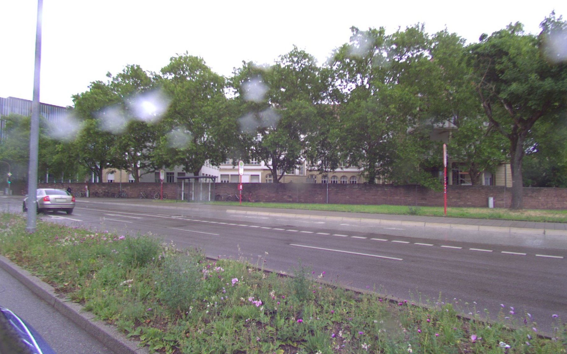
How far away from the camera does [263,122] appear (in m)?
39.3

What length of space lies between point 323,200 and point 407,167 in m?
9.81

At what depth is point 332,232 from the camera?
11988 mm

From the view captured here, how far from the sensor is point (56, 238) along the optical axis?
762 centimetres

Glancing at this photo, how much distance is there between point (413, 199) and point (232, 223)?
2561cm

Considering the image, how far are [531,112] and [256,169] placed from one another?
56265 mm

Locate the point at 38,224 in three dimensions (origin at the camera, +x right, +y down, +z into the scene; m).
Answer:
(-7.79, 1.47, 9.98)

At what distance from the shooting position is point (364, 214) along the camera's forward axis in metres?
17.8

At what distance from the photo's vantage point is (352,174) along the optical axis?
73.2m

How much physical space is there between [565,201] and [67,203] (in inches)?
1767

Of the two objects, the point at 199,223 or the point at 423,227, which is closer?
the point at 423,227

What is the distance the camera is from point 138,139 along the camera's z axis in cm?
3860

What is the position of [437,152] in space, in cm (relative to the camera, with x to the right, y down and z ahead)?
(1861, -287, 3832)

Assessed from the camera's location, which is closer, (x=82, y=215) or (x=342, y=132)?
(x=82, y=215)

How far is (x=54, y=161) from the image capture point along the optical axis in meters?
39.2

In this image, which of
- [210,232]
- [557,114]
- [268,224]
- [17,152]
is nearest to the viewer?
[210,232]

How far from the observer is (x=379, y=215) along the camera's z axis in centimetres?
1748

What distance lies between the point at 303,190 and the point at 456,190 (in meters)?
16.5

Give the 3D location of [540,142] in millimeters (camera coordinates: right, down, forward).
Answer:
(24753, -3215, 30730)

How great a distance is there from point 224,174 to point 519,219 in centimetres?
6066

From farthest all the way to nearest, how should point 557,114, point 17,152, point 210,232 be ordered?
point 17,152 → point 557,114 → point 210,232

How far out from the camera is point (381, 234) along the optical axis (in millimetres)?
11808

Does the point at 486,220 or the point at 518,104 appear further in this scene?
the point at 518,104
